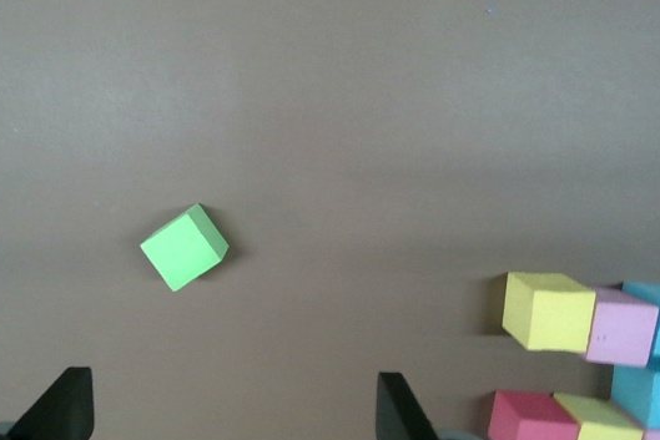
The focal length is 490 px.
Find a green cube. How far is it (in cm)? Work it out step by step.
Pixel: (182, 248)
Opposite edges: (156, 269), (216, 227)
Span in pixels = sqrt((216 - 156)**2 + (269 - 227)**2) = 73 px
Real span ~ 7.8 cm
Distance from the camera = focal length * real span / span in pixels = 490 * 7.8 / 73 = 52.4 cm
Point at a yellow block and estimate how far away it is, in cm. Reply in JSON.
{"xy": [547, 310], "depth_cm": 47.2}
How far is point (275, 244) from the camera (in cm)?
54.1
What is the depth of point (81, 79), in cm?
52.1
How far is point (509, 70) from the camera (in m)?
0.50
